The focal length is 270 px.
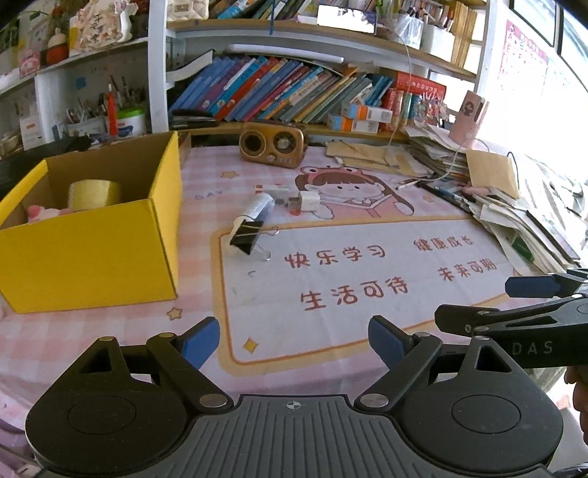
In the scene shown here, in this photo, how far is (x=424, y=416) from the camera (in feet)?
0.166

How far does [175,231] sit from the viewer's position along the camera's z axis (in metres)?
0.297

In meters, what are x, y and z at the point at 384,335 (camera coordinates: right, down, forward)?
(0.041, 0.037, 0.117)

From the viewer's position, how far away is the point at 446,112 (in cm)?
72.7

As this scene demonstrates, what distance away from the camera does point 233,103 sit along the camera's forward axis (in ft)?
2.100

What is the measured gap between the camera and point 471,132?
58.4 centimetres

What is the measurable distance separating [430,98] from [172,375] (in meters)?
0.935

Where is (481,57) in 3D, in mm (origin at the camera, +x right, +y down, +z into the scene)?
(595, -627, 549)

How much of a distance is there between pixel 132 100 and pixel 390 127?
791 mm

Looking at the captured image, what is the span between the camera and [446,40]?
519mm

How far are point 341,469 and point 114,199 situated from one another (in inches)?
15.36

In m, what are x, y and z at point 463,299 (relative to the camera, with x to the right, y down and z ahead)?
(0.216, 0.059, 0.302)

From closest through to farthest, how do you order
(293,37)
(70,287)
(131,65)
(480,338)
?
(480,338) < (70,287) < (293,37) < (131,65)

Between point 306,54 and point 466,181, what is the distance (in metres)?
0.530

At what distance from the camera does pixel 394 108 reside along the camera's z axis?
28.76 inches

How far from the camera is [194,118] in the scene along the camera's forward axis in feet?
2.016

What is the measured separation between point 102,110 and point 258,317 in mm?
826

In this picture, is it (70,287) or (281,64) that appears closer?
(70,287)

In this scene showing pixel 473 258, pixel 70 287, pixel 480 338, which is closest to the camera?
pixel 480 338

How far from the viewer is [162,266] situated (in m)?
0.230

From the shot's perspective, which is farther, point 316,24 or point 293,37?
point 293,37

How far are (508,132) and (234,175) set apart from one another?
4.607 feet

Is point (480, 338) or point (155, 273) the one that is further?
point (155, 273)
